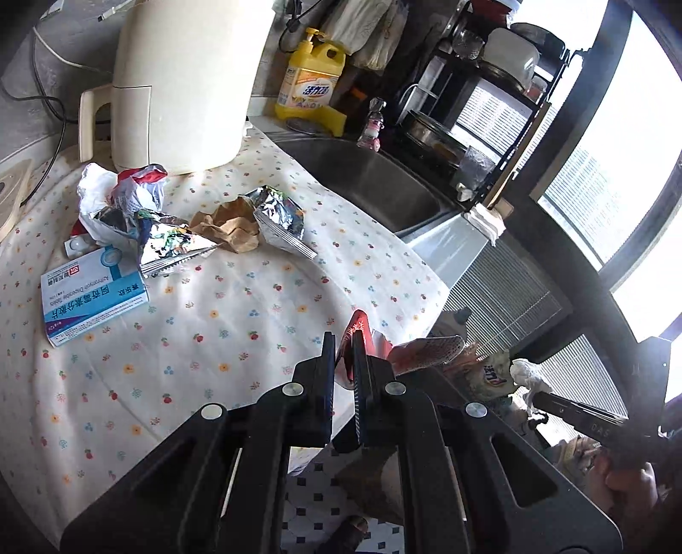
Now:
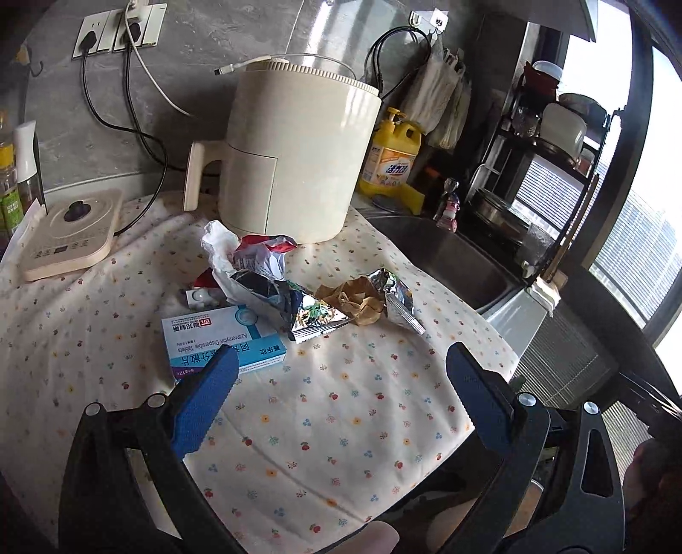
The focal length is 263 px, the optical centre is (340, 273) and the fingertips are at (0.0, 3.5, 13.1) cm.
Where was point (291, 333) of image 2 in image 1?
[140, 267]
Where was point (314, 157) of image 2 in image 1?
[190, 78]
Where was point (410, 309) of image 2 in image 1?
[298, 230]
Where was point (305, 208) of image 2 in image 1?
[189, 134]
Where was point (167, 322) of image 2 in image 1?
[44, 277]
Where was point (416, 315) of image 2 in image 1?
[308, 237]
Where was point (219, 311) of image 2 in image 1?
[88, 256]
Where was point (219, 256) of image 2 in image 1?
[93, 199]
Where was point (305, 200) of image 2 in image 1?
[188, 126]
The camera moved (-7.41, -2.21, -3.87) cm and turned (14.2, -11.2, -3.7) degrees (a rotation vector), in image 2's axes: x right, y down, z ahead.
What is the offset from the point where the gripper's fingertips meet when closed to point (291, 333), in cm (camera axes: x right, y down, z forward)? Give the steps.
Same point in image 1: (140, 267)
Lens distortion: too large to triangulate
Depth: about 21.3 cm
Right of the camera: about -4.1 cm
Down from the camera: about 5.0 cm
From the fingertips = (right, down, depth) - fingertips = (-4.1, 5.0, 21.3) - (0.0, 3.5, 13.1) = (-4.1, 1.5, 8.2) cm
Between the fingers? no
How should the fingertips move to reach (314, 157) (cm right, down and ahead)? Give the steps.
Same point in image 1: (190, 78)
Lens distortion: too large to triangulate
Depth: about 30.7 cm
Right of the camera: about -3.3 cm
Down from the camera: about -14.6 cm
From the fingertips = (right, down, depth) - fingertips = (-3.3, -14.6, 30.7) - (0.0, 3.5, 13.1) = (-3.3, -18.1, 17.6) cm
Between the fingers? no
